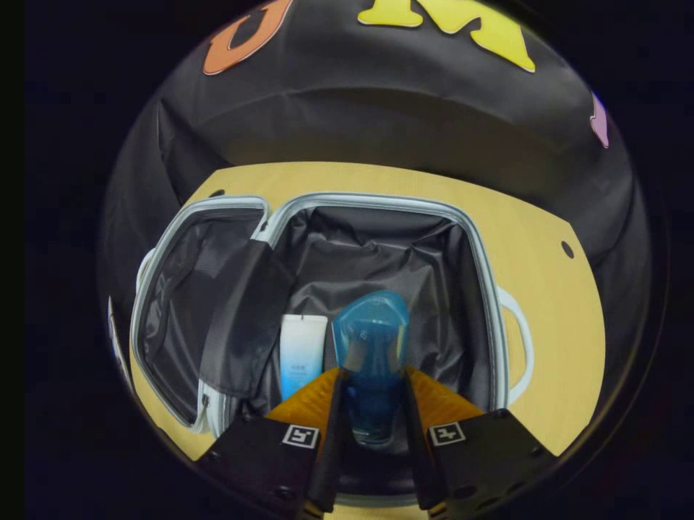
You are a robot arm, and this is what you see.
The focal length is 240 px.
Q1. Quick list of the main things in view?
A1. open case, bottle, tube, board, letters, gripper fingers

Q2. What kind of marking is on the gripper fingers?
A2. square black-and-white fiducial tags

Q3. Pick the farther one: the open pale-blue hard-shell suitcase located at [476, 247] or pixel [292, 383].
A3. the open pale-blue hard-shell suitcase located at [476, 247]

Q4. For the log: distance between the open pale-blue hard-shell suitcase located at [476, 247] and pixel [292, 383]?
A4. around 0.243 m

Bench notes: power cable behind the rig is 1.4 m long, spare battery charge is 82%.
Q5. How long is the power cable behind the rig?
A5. 1.4 m

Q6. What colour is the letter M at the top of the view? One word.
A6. Yellow

